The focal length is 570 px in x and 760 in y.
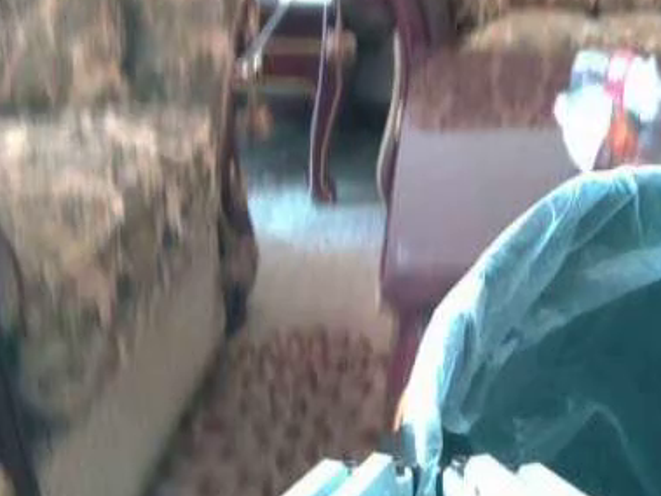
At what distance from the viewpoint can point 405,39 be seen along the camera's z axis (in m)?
1.66

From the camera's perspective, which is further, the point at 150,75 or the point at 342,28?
the point at 342,28

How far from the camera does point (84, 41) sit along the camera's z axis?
1.11 metres

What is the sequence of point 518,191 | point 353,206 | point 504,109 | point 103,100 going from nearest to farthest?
point 518,191 < point 504,109 < point 103,100 < point 353,206

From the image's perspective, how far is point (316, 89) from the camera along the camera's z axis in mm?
1861

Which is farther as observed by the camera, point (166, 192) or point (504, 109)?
point (166, 192)

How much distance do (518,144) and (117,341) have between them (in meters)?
0.57

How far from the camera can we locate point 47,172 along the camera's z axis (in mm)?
870

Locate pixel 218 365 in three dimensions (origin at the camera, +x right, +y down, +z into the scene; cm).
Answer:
(-26.0, 20.7, 136.6)

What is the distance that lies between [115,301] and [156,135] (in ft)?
1.02

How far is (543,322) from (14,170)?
0.85 metres

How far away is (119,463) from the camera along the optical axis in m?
0.91

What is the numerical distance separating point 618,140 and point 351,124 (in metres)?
1.34

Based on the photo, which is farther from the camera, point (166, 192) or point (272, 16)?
point (272, 16)

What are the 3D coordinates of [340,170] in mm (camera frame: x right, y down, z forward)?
(44, -227, 2206)

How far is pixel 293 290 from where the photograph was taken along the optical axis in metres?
1.60

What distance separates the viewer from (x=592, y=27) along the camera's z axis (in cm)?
171.4

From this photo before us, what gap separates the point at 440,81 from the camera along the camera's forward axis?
993 mm

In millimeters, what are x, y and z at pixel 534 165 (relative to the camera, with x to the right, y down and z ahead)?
(241, -74, 647)

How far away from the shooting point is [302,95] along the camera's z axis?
6.327 feet

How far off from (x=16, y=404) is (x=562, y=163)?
67.1 cm

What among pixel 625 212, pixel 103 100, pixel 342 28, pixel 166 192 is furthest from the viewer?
pixel 342 28

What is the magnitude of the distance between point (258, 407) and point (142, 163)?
0.50 metres
